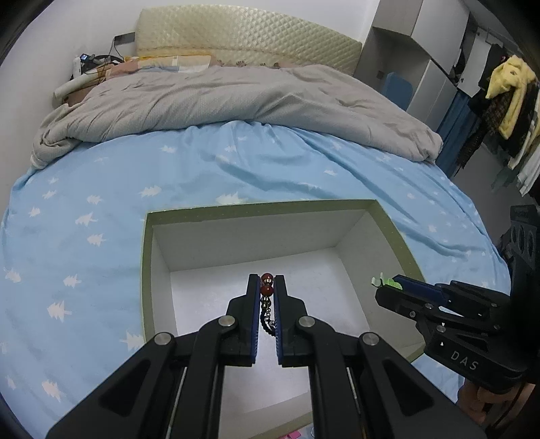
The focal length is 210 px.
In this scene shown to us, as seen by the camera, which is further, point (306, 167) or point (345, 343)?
point (306, 167)

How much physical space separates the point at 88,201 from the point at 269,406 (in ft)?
1.309

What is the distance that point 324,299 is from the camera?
252 millimetres

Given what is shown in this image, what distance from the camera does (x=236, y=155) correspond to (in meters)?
0.388

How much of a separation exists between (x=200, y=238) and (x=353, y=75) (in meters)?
2.014

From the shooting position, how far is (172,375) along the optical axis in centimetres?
5.2

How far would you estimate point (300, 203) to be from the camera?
19.2cm

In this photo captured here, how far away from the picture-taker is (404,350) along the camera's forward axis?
0.548 ft

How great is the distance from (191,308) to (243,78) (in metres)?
0.825

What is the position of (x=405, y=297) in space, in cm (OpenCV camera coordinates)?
(10.6, 5.3, 12.5)

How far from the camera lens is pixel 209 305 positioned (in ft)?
0.707

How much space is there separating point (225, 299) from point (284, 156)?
0.316 metres

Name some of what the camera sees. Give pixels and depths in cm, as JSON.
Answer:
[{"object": "bed", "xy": [101, 203], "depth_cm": 26.5}, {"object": "open box", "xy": [149, 270], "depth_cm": 13.1}]

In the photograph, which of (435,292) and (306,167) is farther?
(306,167)

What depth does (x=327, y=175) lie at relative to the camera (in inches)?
16.63

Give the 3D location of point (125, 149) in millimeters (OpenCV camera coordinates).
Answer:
(-303, -168, 353)

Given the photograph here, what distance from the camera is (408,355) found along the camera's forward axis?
0.482 feet

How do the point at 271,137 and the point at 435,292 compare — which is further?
the point at 271,137
